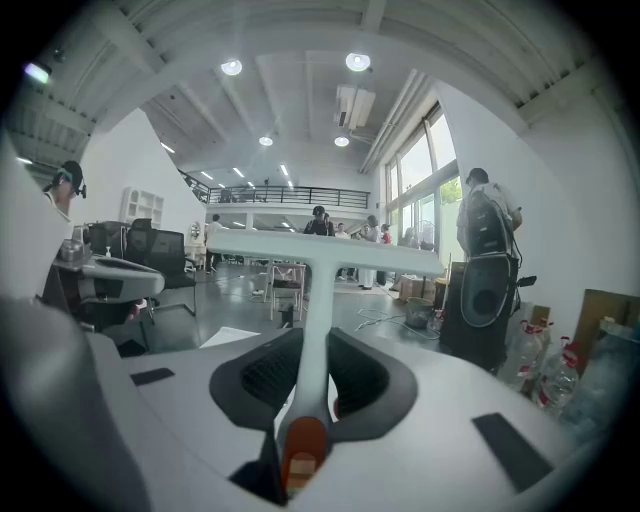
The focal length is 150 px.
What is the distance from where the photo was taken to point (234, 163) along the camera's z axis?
5599 millimetres

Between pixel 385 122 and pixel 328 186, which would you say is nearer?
pixel 385 122

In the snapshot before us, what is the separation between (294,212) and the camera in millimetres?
5958

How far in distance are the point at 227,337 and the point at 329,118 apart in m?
6.348

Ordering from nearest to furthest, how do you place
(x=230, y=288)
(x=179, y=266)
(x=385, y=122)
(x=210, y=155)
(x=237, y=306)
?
(x=179, y=266), (x=237, y=306), (x=230, y=288), (x=385, y=122), (x=210, y=155)

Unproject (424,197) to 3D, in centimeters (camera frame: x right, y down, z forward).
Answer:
(252.1, -137.2, 310.8)

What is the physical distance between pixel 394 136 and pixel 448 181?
2.383 m

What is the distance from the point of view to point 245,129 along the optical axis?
15.422 ft

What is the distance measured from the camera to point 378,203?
519.2 cm

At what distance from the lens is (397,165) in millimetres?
4118

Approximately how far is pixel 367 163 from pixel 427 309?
18.608 feet

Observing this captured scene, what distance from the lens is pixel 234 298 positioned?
2229 mm

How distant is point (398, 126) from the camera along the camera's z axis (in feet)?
10.523

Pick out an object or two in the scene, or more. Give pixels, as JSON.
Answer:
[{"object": "squeegee", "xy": [320, 251]}]

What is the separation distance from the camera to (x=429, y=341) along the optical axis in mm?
1279

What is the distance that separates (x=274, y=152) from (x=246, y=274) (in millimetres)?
5245

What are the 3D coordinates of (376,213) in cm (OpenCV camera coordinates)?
(210.5, -152.1, 534.6)

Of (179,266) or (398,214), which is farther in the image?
(398,214)
